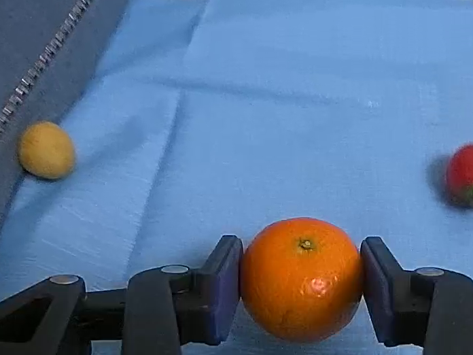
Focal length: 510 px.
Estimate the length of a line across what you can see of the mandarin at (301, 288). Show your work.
Actual span ≈ 3.6 cm
Endpoints: (301, 217), (301, 343)
Span in pixels = 343 - 217 = 126 px
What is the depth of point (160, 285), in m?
0.094
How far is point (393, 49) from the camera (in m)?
0.315
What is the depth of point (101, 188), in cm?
21.5
